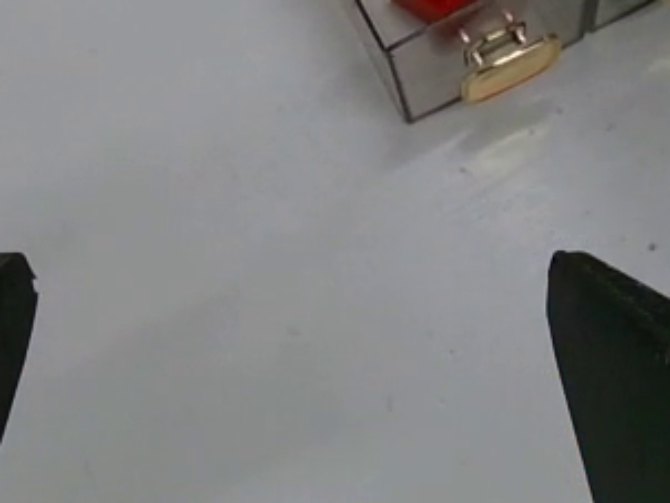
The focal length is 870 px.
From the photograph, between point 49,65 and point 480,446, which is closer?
point 480,446

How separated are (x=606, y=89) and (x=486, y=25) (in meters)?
0.07

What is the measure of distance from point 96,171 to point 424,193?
140mm

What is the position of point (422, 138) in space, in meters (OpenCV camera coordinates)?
(0.035, -0.045, 0.344)

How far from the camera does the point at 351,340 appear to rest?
0.33m

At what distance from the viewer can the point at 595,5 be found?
1.038 ft

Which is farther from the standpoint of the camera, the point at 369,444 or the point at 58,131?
the point at 58,131

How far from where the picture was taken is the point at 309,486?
12.58 inches

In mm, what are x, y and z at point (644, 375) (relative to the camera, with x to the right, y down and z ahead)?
(38, 15, 109)

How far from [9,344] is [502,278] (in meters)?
0.22

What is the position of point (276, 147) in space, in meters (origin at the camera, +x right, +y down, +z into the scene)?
(-0.024, -0.043, 0.354)

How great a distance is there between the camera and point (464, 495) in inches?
12.18

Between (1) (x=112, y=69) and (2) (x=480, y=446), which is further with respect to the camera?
(1) (x=112, y=69)

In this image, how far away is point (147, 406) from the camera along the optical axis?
1.108 ft

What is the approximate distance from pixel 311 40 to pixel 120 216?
0.11 meters

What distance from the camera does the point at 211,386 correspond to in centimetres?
33.5

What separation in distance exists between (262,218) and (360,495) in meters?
0.11

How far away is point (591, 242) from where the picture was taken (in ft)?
1.06

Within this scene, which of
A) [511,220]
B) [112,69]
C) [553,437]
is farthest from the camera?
[112,69]

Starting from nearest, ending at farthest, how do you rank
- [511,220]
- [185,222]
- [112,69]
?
[511,220] < [185,222] < [112,69]

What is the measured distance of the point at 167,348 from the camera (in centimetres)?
34.2

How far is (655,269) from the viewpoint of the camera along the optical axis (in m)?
0.32

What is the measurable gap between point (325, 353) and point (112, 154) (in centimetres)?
12.7
